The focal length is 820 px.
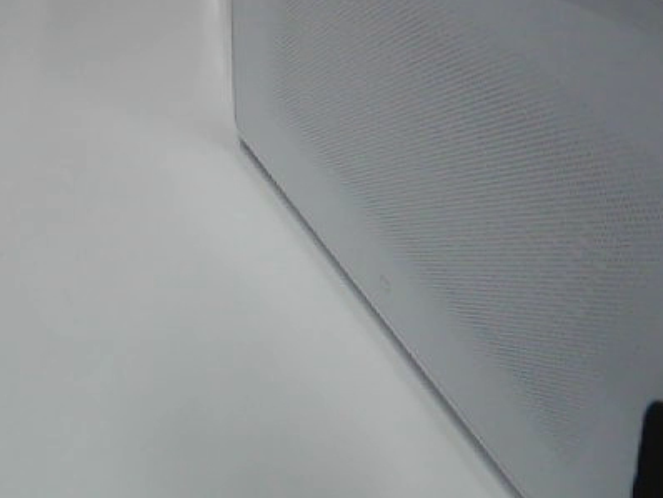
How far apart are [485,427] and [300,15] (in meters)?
0.21

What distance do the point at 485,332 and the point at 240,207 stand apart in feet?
0.63

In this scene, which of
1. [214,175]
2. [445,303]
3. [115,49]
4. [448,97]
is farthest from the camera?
[115,49]

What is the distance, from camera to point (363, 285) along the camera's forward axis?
442mm

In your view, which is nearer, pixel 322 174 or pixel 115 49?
pixel 322 174

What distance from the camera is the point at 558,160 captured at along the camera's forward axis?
0.28 meters

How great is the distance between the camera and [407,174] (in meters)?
0.36

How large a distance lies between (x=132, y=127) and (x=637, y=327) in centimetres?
36.4

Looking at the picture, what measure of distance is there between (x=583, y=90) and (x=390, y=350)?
8.01 inches

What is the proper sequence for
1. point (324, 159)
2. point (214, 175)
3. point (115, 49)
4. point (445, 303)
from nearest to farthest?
point (445, 303) < point (324, 159) < point (214, 175) < point (115, 49)

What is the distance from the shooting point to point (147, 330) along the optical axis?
43.0 centimetres

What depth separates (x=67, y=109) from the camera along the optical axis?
545 millimetres

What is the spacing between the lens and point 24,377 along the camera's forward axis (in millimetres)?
409

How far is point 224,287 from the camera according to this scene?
1.480ft

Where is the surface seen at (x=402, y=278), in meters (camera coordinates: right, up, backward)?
(0.035, -0.015, -0.402)

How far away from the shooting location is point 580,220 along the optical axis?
27.8cm

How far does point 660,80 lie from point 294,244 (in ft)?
0.89

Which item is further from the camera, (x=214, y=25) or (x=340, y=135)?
(x=214, y=25)

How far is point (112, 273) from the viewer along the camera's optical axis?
0.45 m

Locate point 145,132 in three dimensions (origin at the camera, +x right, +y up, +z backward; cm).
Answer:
(-12.1, 7.6, -53.2)

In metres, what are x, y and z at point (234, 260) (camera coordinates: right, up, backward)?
(-0.055, -0.007, -0.464)

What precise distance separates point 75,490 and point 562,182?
251mm

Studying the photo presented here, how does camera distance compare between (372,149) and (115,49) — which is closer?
(372,149)
